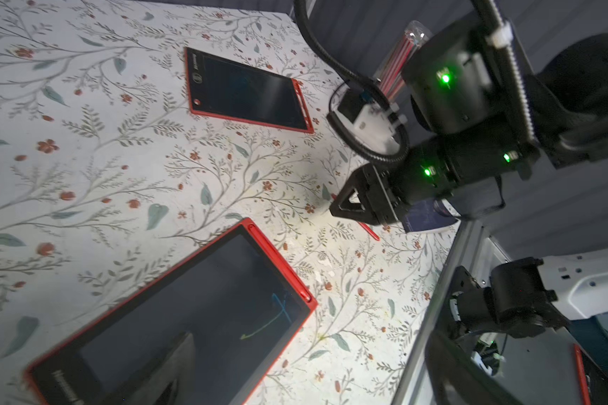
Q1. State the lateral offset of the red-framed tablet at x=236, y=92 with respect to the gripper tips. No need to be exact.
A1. I'd say 13 centimeters to the left.

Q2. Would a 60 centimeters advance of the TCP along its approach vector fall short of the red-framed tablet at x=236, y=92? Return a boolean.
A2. false

